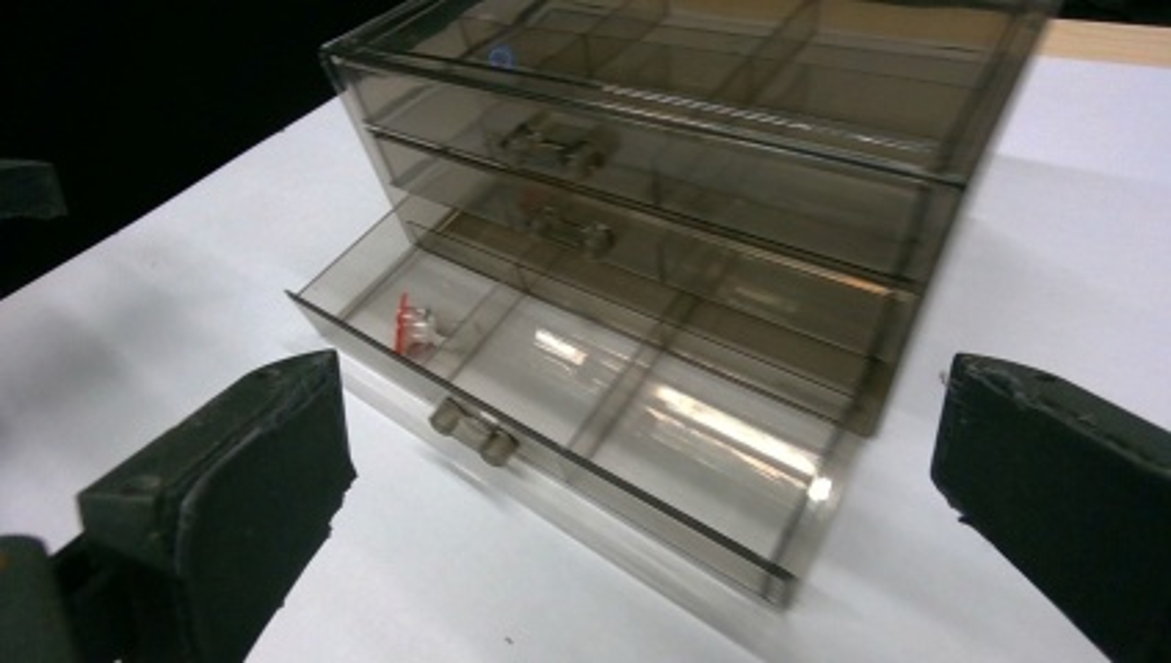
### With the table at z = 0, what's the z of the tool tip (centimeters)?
10.2 cm

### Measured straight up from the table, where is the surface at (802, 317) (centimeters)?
4.7 cm

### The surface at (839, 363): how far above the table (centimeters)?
3.2 cm

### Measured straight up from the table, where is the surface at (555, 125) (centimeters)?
9.3 cm

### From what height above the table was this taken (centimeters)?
19.1 cm

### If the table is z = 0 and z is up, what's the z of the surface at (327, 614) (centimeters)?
0.0 cm

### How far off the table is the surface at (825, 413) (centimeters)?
0.0 cm

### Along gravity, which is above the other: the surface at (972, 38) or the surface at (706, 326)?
the surface at (972, 38)

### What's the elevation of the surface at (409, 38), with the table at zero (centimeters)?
9.4 cm

